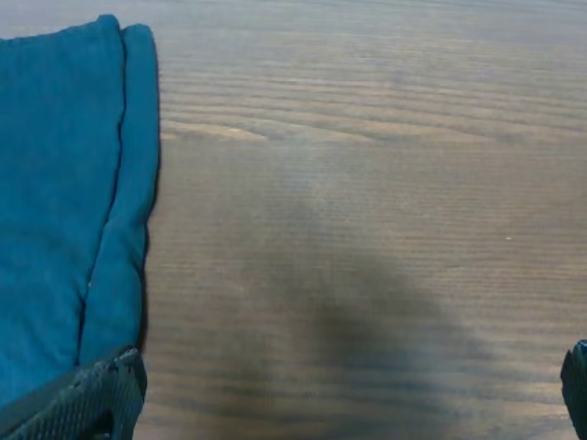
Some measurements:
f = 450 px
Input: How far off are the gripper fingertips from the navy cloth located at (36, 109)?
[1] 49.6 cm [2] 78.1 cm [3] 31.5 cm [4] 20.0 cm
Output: 3
